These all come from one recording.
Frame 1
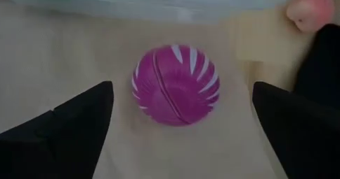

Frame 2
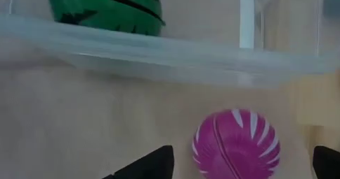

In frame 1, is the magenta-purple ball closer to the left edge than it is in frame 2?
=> yes
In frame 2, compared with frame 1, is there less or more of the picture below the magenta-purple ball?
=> less
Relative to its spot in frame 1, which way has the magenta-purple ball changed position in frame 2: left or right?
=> right
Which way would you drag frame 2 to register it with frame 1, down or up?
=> up
